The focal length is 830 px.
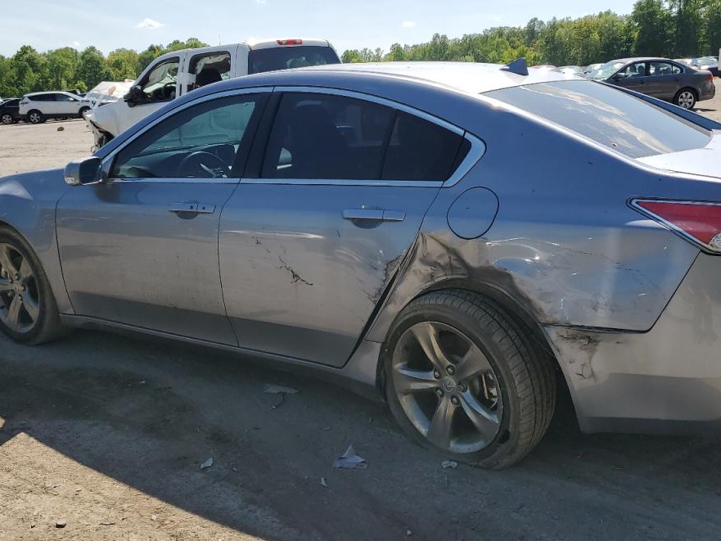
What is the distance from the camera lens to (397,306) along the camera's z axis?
3.56m

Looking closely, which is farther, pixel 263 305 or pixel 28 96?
pixel 28 96

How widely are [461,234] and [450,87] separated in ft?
2.40

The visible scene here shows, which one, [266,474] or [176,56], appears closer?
[266,474]

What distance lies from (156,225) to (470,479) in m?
2.11

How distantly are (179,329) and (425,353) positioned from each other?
1.52m

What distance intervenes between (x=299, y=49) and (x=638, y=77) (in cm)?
1667

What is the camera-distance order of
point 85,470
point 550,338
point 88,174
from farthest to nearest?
1. point 88,174
2. point 85,470
3. point 550,338

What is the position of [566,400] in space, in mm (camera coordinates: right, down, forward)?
(1016, 641, 4027)

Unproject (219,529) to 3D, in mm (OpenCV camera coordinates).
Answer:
(-543, 1002, 3206)

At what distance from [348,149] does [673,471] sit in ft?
6.55

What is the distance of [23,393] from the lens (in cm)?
465

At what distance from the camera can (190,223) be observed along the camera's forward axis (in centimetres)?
422

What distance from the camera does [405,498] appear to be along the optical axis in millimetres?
3338

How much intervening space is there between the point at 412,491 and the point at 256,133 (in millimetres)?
1907

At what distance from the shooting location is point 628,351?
2974 millimetres

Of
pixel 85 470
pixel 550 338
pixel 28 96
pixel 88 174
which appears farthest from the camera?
pixel 28 96

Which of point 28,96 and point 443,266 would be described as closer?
point 443,266

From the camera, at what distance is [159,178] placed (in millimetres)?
4529

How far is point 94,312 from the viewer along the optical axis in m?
4.88

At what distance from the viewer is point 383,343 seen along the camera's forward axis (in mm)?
3645

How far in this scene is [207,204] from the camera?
4169mm

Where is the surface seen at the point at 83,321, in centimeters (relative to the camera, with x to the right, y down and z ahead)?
(-164, 30, 498)
